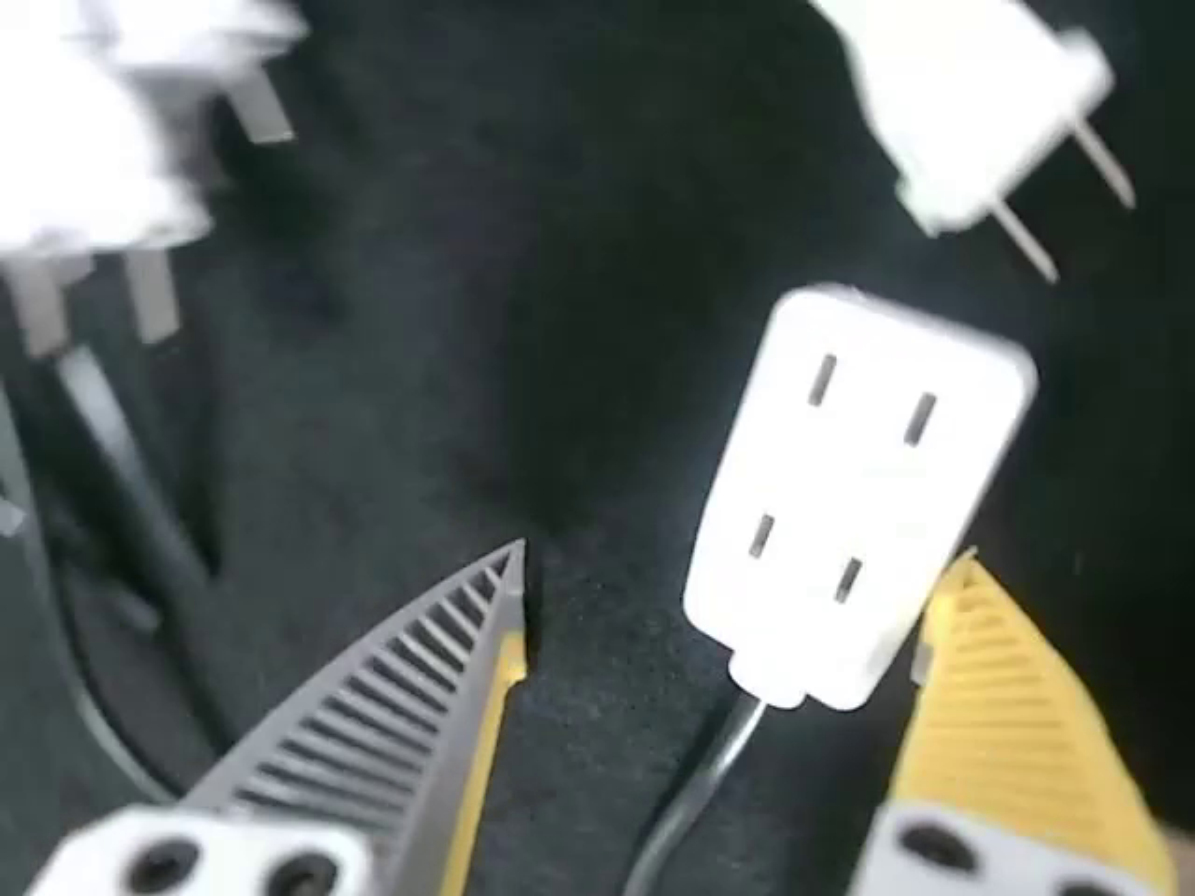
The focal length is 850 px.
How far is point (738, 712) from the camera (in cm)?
14.2
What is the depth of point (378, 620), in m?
0.148
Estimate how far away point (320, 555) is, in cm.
14.7
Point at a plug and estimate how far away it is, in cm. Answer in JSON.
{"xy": [971, 94], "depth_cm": 11.0}
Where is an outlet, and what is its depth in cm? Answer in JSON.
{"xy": [859, 493], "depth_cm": 11.8}
